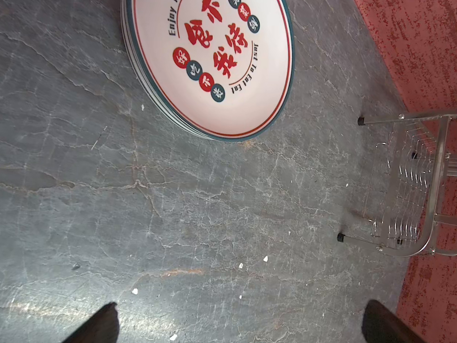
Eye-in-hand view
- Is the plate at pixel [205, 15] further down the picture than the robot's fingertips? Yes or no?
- no
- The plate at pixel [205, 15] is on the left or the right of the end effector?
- left
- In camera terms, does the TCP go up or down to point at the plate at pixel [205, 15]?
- up
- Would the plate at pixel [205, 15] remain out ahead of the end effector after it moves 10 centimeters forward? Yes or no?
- yes
